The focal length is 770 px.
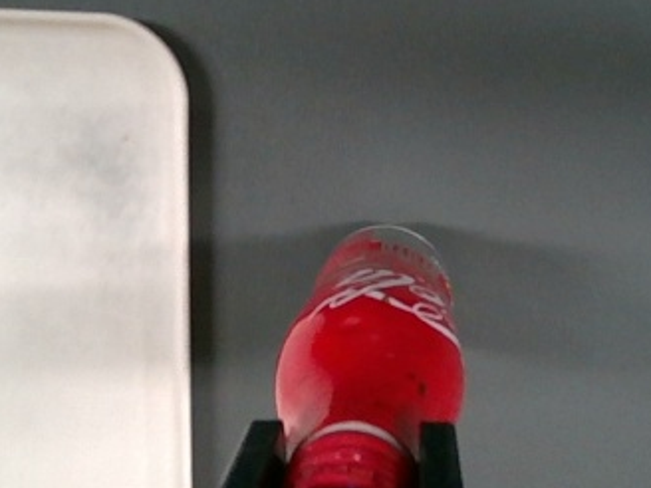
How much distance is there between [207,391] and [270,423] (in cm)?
20.6

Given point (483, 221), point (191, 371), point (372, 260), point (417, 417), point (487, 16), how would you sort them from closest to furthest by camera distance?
point (417, 417), point (372, 260), point (487, 16), point (483, 221), point (191, 371)

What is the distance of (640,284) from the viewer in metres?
0.323

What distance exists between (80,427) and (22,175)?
0.117 metres

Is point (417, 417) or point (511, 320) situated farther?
point (511, 320)

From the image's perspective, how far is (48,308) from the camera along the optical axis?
34.8cm

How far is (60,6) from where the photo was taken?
0.315 meters

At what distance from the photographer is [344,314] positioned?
7.60 inches

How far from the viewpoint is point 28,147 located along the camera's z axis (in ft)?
1.083

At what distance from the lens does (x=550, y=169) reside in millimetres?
314

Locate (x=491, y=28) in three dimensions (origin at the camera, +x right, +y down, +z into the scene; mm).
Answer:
(67, -88, 302)

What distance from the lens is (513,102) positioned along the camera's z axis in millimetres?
309

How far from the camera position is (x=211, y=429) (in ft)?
1.172

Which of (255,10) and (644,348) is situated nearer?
(255,10)

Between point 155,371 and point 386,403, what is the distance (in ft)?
0.688

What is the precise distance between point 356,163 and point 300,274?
0.054 meters

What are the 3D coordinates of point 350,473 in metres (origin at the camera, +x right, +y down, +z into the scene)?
(0.004, 0.039, 0.133)

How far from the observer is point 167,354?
1.144 ft

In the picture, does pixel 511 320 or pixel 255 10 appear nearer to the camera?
pixel 255 10

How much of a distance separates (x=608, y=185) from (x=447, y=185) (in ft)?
0.223

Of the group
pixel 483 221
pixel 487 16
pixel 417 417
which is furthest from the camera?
pixel 483 221

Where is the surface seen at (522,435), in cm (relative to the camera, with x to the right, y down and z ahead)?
(9.0, 8.7, 34.5)
